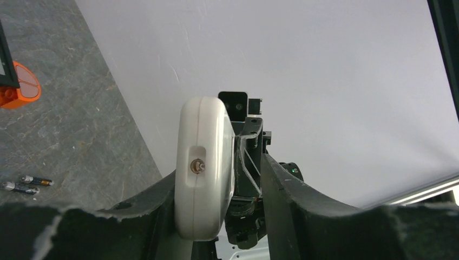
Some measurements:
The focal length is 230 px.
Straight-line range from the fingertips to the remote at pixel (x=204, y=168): 2.3 in.
